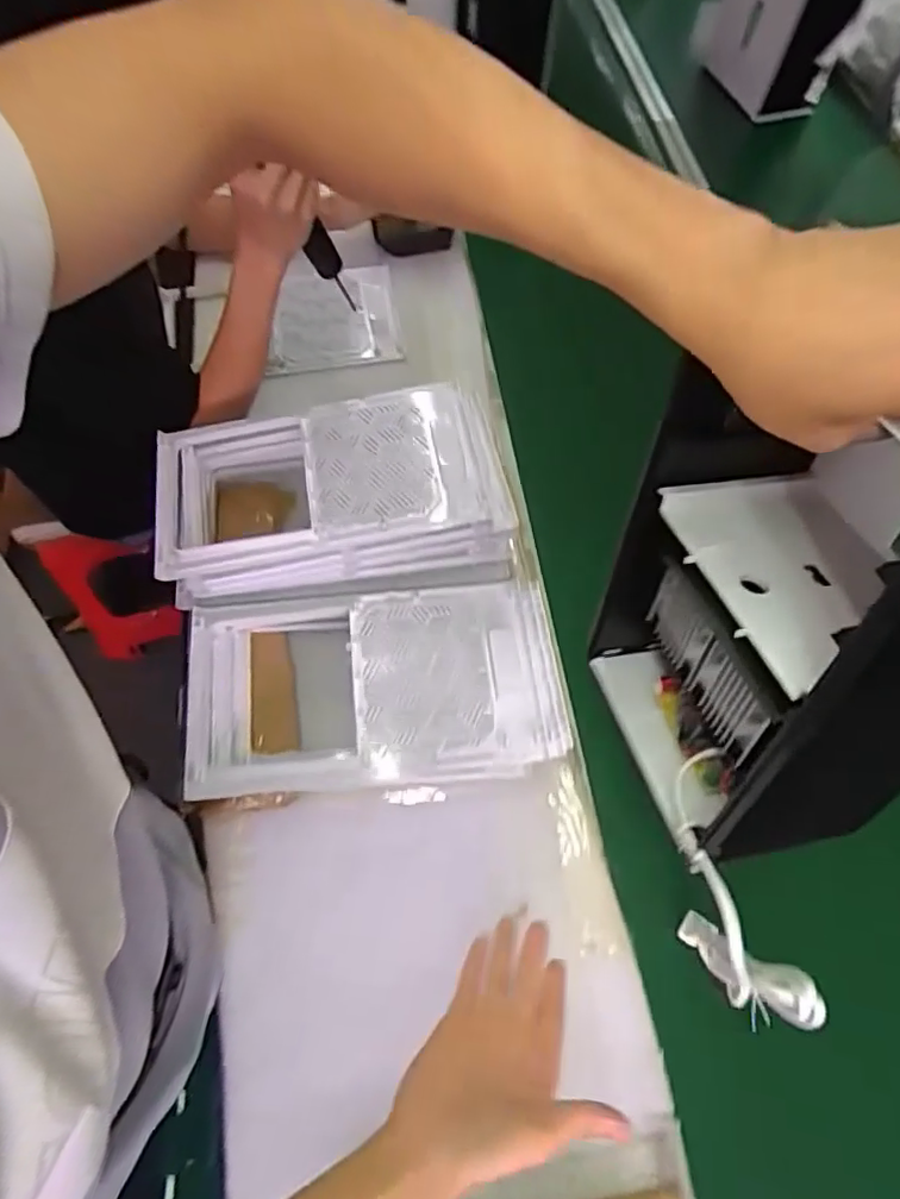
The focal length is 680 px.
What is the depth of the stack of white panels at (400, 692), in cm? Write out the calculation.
Opposite edges: (185, 708), (561, 678)
Real size ≈ 39.8 cm
Size in pixels = √((561 - 185)² + (708 - 678)²) = 377 px
Depth = focal length × real size / size in pixels = 680 × 39.8 / 377 = 71.8 cm
